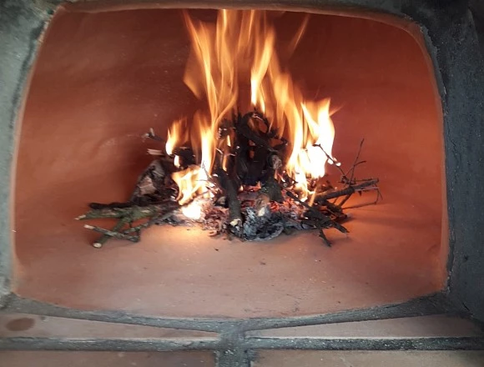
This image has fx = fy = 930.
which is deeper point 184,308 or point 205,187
Point 205,187
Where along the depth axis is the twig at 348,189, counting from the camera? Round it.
1.3 metres
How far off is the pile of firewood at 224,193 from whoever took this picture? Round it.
1.3 metres
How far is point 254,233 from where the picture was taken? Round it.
1.3 metres
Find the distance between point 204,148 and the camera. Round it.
1.3 metres
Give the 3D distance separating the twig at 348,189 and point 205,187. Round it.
0.2 metres
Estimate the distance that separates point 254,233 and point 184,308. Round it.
0.2 metres
